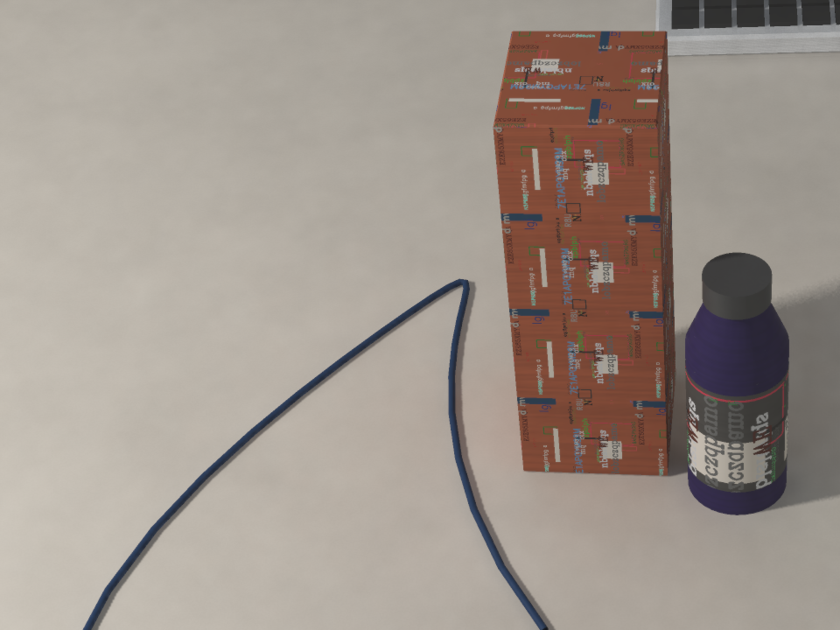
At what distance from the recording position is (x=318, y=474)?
1.07 metres

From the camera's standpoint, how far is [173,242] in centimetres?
121.6

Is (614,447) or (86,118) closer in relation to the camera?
(614,447)

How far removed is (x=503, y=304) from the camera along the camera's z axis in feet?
3.77

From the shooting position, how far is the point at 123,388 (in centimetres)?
112.9

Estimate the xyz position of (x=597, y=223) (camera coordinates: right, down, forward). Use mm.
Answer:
(76, -39, 951)

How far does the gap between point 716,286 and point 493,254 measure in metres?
0.25

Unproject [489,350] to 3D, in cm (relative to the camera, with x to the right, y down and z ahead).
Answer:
(3.5, 1.8, 112.4)

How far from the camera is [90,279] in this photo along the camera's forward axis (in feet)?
3.93

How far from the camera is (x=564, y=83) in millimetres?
943

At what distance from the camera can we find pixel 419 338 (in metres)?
1.14

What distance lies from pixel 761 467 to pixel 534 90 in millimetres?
205

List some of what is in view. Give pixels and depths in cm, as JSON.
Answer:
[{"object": "box", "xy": [589, 248], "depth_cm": 96.0}]

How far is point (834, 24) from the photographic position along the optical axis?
50.83 inches

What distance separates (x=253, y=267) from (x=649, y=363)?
0.28 meters

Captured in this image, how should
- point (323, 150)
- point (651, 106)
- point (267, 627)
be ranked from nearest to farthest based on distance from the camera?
1. point (651, 106)
2. point (267, 627)
3. point (323, 150)

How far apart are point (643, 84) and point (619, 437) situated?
0.18m

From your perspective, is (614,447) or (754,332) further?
(614,447)
